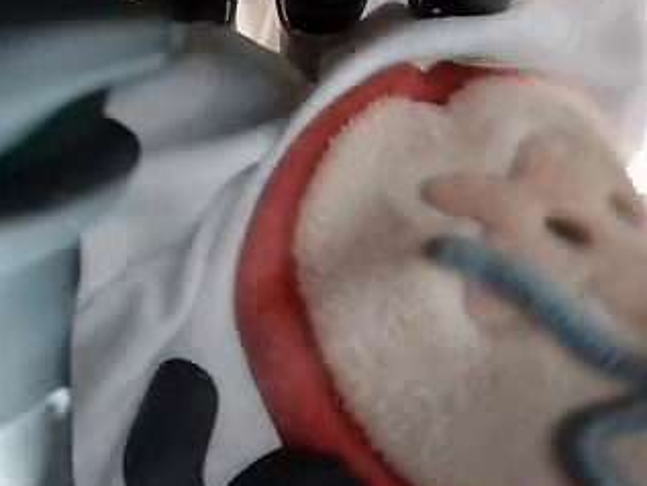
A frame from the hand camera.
> distance camera the spot at pixel (x=3, y=435)
(Unit: meters) Reply in plain English.
0.068 m or so.
> Looking at this photo, what's the depth of the spot at pixel (x=558, y=470) (meters)? Reply in plain English.
It's about 0.087 m away.
> In this photo, does the spot at pixel (x=337, y=438) lie less than 0.17 m from the point the shot was taken from? (Y/N)
Y
> For this image, determine the depth of the spot at pixel (x=615, y=397). (Unit: meters) Reply in plain English.
0.092 m.
